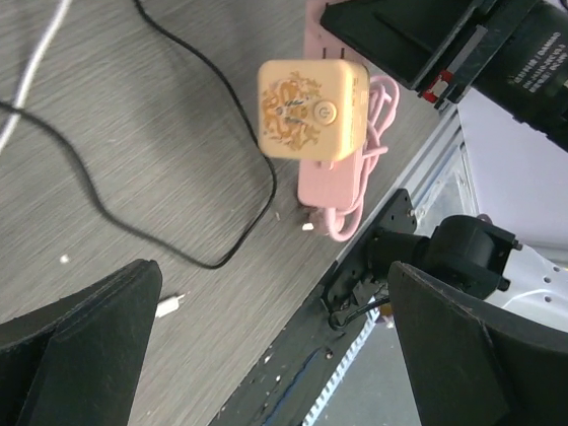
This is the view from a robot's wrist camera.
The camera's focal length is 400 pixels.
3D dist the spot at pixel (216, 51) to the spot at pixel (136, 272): 23.8 cm
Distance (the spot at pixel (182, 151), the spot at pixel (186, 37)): 8.4 cm
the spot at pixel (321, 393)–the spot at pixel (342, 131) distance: 32.8 cm
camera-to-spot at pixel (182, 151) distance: 29.9 cm
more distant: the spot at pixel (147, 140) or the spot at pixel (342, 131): the spot at pixel (147, 140)
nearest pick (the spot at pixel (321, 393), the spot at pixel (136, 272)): the spot at pixel (136, 272)
